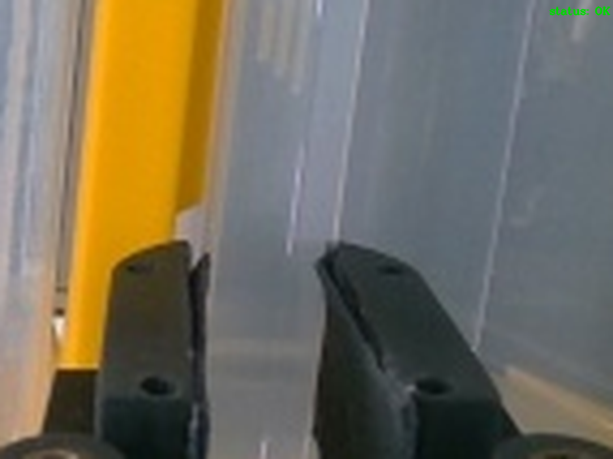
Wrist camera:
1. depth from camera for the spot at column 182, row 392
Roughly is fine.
71 millimetres
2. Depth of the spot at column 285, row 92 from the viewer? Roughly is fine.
96 millimetres
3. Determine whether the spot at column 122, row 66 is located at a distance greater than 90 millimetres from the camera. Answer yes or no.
Yes
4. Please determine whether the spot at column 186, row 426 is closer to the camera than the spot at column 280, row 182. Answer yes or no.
Yes
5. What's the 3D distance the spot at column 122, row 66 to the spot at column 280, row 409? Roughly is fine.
43 millimetres
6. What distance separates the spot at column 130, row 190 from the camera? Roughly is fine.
98 millimetres
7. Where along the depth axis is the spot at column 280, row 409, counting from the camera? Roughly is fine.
100 millimetres
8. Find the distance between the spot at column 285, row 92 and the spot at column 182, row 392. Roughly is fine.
37 millimetres
